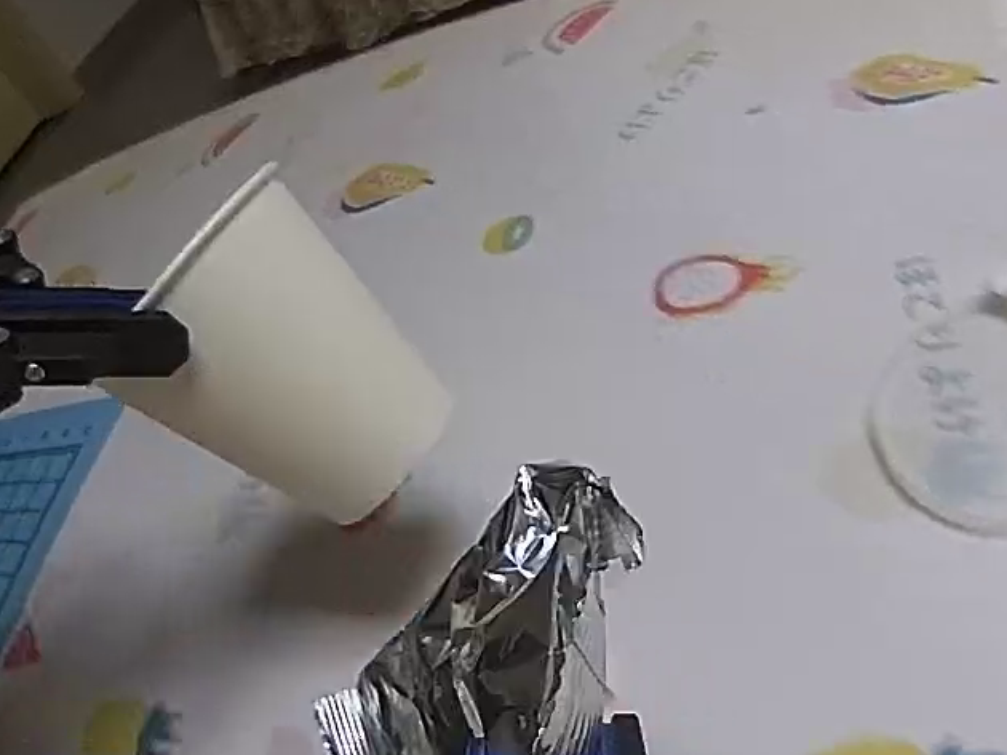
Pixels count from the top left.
Query: Does hugging the right side of the frame give less or more clearance from the white paper cup than hugging the left side?
A. less
B. more
Result: B
Query: To centre the white paper cup in view, should the wrist camera pan left or right?
A. right
B. left
Result: B
